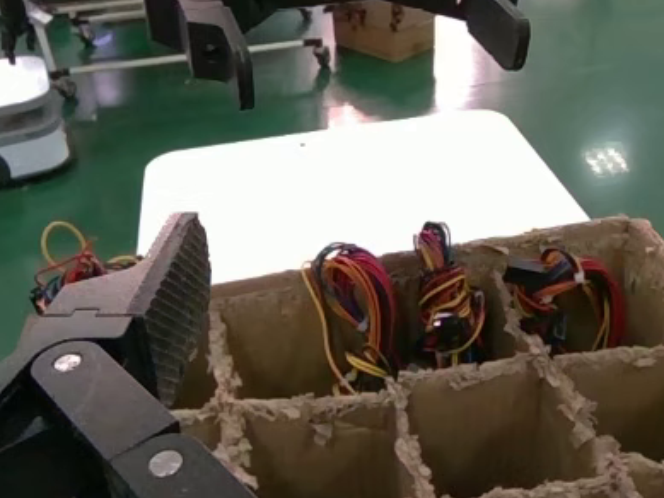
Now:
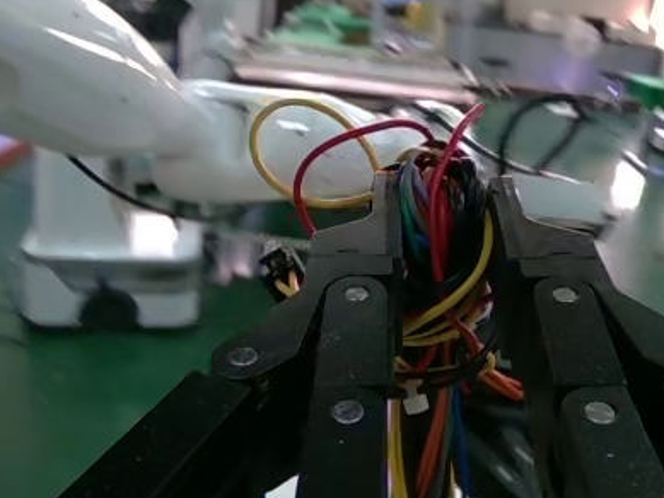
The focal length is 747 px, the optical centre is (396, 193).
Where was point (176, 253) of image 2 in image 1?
[26, 93]
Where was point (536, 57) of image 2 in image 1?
out of view
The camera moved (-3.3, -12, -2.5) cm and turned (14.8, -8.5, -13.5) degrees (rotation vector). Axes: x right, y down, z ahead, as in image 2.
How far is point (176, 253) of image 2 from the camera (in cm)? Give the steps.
Same point in image 1: (26, 93)
Lens distortion: small
Corrected for the turn = (26, 93) rotated by (-14.8, 8.5, 13.5) degrees = (168, 220)
Parallax in y = 220 - 253 = -33 px
Pixels from centre = 220 - 193 = 27 px
Depth = (focal length * move down - pixels from centre * move ahead) / parallax = (747 * (-12) - 27 * (-2.5)) / (-33) = (-8964 - (-67.5)) / (-33) = -8896.5 / (-33) = 269.6 cm
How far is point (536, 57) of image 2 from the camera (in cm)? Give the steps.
Same point in image 1: out of view, so can't triangulate
Depth ~ 832.7 cm
